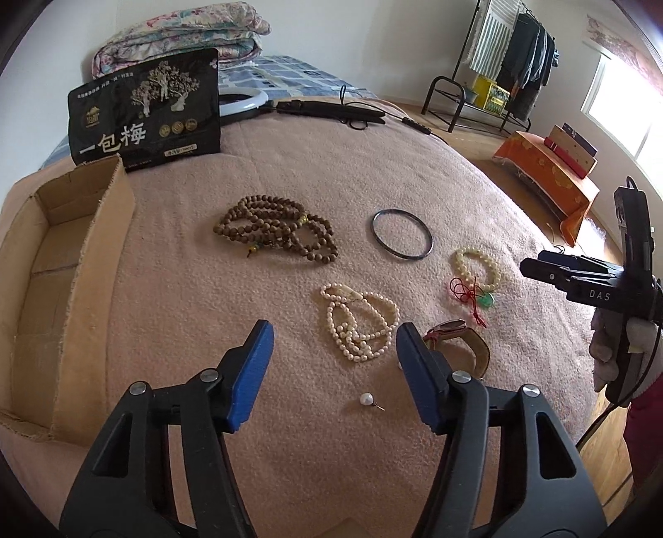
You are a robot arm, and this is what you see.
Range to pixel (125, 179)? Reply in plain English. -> It's about 18.0 cm away.
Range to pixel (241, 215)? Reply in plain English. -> It's about 23.2 cm away.
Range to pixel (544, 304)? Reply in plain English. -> It's about 23.6 cm away.
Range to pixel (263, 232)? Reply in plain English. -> It's about 21.9 cm away.
